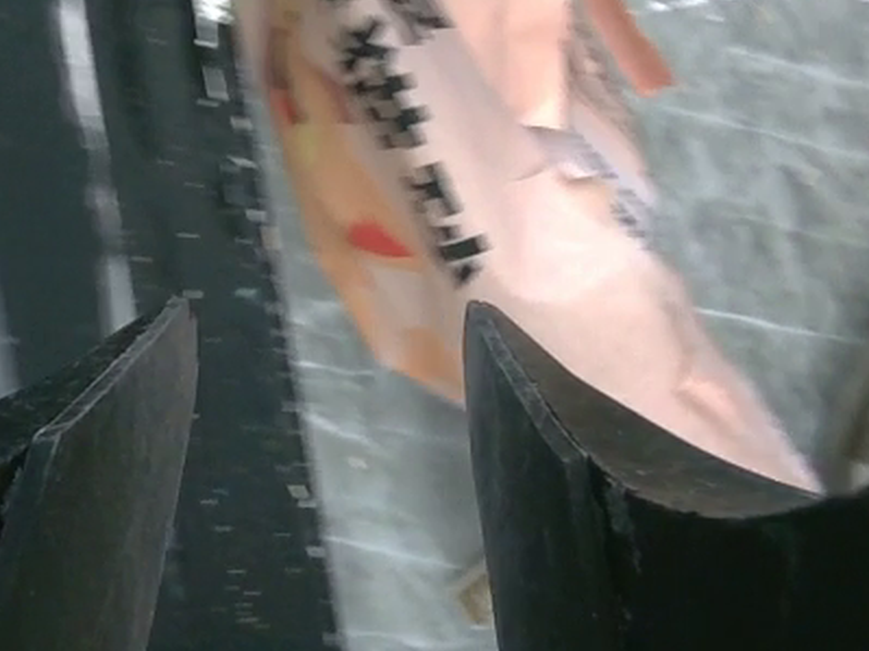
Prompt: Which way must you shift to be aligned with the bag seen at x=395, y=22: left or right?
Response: right

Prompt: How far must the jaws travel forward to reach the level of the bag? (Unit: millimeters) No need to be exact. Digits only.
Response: 60

